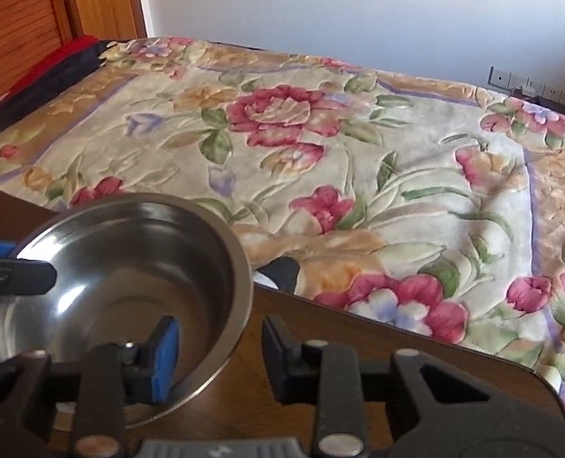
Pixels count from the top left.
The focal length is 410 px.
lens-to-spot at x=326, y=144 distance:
80.7 cm
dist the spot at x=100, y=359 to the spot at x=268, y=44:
197.9 cm
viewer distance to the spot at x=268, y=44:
184.1 cm
